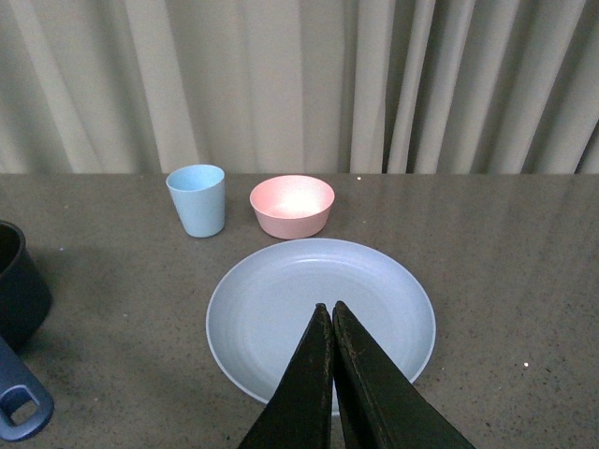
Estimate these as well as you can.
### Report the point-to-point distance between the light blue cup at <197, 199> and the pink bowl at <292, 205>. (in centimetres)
15.9 cm.

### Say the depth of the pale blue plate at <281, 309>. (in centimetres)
40.7 cm.

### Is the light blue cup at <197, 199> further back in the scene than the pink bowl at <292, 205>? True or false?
False.

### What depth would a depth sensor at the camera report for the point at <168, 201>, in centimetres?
62.4 cm.

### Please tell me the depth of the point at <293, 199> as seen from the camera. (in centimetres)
58.8 cm.

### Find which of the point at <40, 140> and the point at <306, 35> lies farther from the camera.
The point at <40, 140>.

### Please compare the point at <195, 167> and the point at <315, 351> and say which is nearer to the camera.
The point at <315, 351>.

